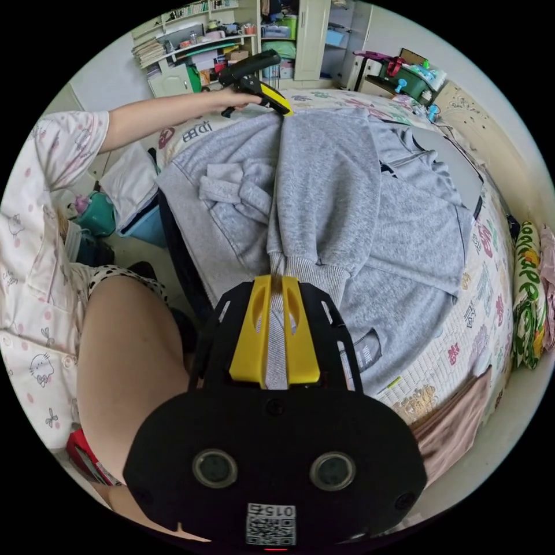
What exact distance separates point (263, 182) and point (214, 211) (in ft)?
0.462

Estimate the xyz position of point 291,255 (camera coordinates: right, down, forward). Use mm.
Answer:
(31, -55, 304)

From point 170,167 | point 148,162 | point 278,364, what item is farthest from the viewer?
point 148,162

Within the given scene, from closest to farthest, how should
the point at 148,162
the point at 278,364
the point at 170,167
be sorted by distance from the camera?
the point at 278,364, the point at 170,167, the point at 148,162

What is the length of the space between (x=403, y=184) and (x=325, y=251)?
43.7cm

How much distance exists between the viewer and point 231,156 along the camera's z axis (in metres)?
0.408

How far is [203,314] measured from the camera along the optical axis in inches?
15.51

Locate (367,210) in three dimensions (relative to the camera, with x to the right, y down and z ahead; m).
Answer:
(0.228, -0.184, 0.345)

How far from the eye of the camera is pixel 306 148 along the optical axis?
413 millimetres

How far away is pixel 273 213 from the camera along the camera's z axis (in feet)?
1.089

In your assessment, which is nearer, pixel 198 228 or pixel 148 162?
pixel 198 228

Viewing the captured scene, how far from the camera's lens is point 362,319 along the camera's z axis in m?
0.323

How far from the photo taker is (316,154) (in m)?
0.409

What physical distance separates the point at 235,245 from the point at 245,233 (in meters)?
0.037

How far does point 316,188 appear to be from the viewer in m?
0.363

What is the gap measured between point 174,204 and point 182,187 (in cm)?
6.2

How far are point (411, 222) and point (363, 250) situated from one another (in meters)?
0.244

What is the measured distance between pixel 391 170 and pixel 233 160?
53.8 centimetres

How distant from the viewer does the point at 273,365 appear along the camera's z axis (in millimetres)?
315

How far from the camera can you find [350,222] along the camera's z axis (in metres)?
0.333

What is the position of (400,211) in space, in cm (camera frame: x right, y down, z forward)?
(37.3, -21.6, 37.4)

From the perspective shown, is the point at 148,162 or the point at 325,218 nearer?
the point at 325,218
